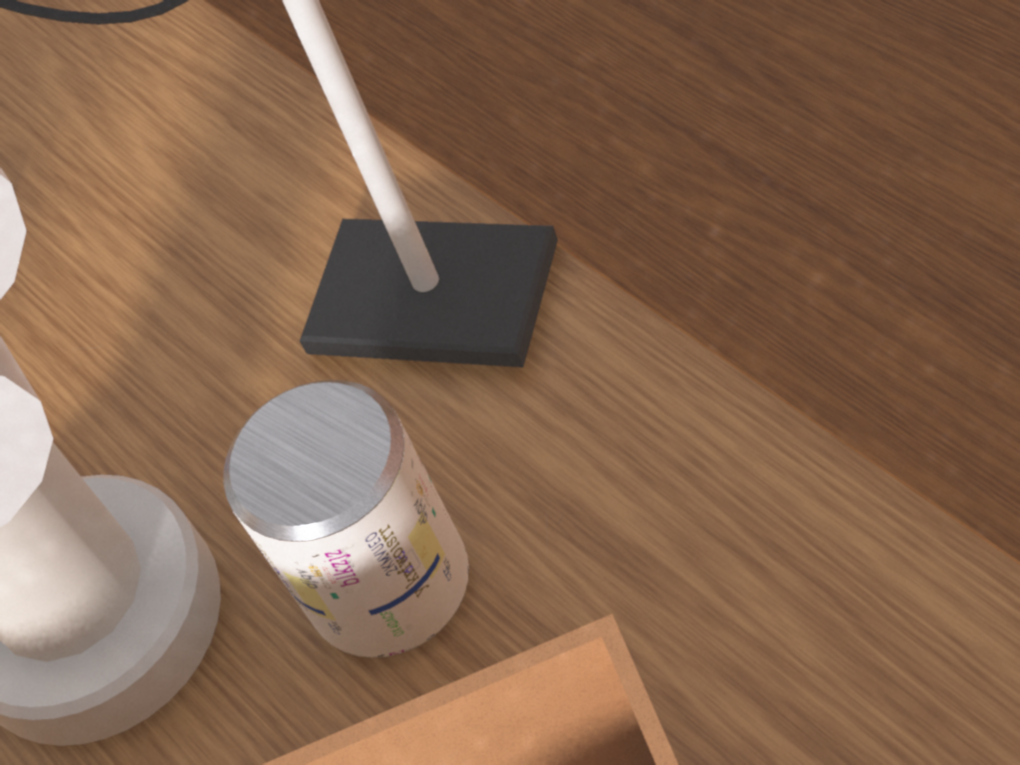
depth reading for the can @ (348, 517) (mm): 688
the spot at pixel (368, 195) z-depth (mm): 930
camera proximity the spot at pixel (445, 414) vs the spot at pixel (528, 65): spot at pixel (445, 414)
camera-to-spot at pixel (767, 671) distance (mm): 730
